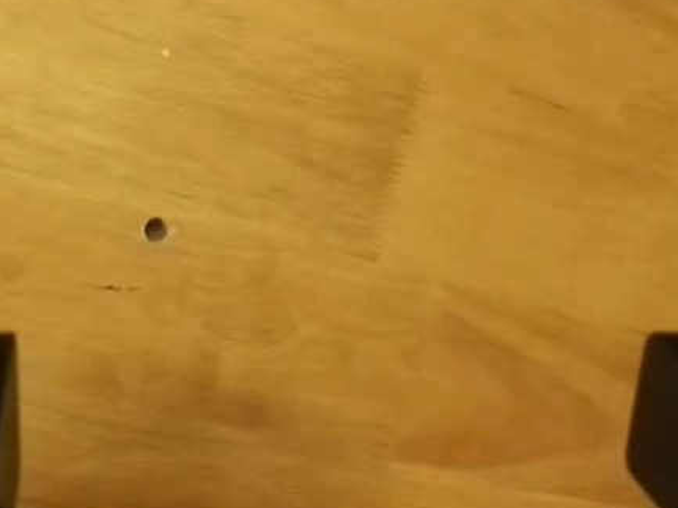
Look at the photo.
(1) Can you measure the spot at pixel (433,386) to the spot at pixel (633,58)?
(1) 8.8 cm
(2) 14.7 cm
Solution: (2)
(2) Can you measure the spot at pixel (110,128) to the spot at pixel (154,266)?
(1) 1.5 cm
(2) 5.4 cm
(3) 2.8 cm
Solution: (2)
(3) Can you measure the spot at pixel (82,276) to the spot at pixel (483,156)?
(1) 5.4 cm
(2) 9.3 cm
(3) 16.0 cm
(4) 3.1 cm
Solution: (3)
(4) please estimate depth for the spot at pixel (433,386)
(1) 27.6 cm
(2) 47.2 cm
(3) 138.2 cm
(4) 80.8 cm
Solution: (2)
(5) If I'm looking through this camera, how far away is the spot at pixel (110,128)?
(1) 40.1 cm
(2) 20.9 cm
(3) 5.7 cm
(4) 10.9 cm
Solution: (1)
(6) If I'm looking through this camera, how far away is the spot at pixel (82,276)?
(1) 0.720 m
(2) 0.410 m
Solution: (2)
